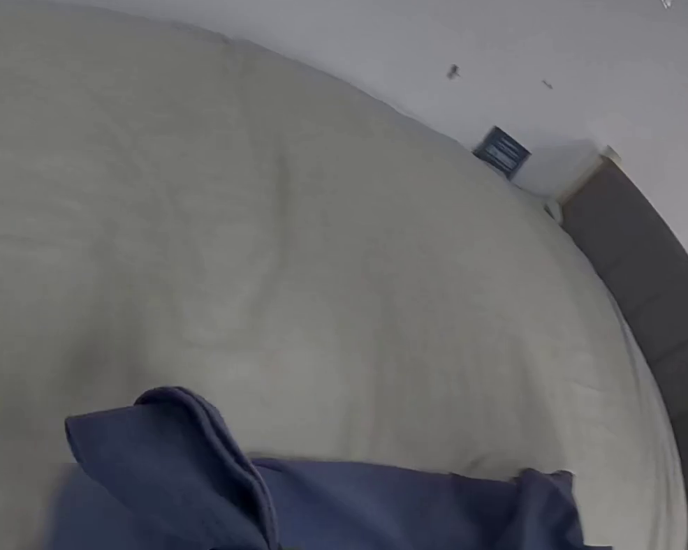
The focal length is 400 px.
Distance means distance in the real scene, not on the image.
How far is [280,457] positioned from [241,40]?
0.959 m

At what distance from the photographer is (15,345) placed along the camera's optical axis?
186 mm

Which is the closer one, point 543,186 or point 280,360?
point 280,360

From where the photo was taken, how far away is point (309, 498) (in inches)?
8.60

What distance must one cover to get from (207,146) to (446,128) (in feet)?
3.025

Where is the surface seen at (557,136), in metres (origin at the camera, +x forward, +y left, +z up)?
(1.218, -0.724, 0.493)

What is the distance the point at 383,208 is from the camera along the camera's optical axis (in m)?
0.554

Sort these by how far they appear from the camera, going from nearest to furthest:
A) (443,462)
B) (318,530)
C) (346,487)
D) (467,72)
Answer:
(318,530) → (346,487) → (443,462) → (467,72)

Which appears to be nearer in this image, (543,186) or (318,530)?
(318,530)

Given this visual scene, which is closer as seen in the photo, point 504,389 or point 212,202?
point 212,202

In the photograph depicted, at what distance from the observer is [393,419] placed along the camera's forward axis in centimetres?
32.4

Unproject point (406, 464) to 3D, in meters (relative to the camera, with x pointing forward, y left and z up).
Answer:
(0.303, -0.057, -0.152)

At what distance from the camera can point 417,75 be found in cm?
104.3

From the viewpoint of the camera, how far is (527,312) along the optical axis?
624mm

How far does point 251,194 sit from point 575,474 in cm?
54.4

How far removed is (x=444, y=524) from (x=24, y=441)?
0.304 meters

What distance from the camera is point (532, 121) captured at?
117.5 cm

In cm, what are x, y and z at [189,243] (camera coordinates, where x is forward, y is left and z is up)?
(31.8, 12.7, 3.0)

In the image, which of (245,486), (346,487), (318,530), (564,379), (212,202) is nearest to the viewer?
(245,486)

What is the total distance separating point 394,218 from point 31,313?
451mm

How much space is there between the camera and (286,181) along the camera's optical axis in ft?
1.524

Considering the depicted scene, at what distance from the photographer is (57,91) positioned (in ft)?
1.243

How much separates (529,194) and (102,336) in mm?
1366
